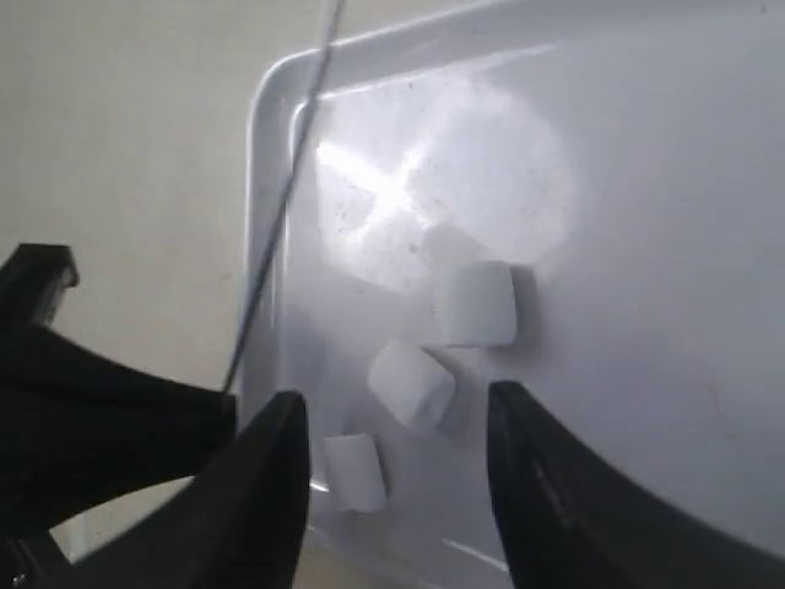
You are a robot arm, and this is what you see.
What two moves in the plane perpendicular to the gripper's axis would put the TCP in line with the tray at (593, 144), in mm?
Right 58mm / up 46mm
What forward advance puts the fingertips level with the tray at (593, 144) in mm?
76mm
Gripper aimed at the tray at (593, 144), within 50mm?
No
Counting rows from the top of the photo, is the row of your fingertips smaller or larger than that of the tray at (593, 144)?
Larger
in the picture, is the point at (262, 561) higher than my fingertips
No
